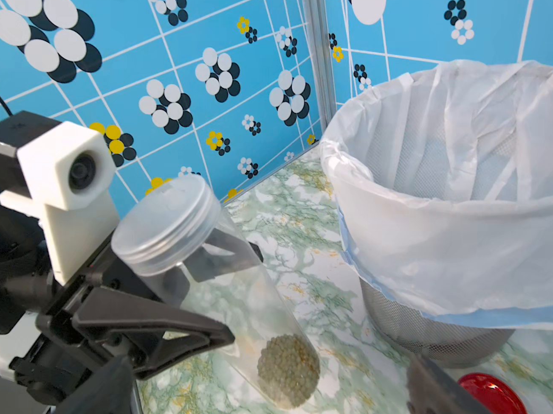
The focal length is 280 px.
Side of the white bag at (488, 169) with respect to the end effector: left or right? right
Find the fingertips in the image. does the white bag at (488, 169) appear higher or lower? higher
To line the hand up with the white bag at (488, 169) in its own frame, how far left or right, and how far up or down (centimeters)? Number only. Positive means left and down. (-27.6, 2.8)
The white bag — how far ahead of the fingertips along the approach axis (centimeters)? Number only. 27.5
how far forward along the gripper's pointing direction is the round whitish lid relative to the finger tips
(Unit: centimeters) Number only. 4.7
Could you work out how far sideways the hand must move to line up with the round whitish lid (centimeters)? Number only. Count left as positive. 4.3
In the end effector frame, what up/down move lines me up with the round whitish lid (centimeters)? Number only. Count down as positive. -2.5
